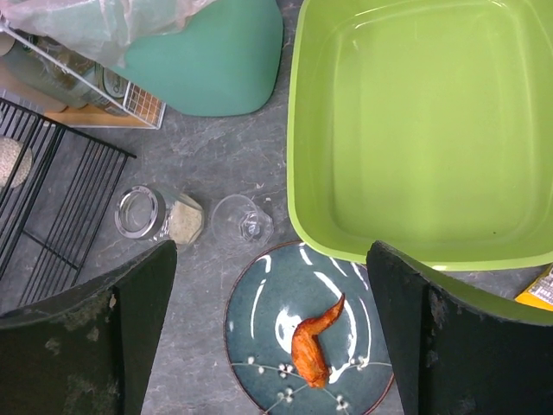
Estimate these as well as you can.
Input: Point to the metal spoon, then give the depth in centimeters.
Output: metal spoon not found
